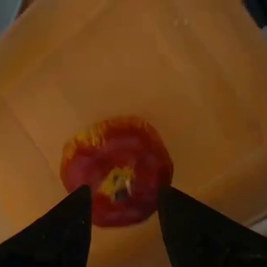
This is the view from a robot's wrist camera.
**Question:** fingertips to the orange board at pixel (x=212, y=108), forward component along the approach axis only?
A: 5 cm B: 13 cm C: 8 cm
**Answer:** B

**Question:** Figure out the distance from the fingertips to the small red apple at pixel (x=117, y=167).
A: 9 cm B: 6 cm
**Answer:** B

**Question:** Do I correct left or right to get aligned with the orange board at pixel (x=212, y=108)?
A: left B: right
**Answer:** B

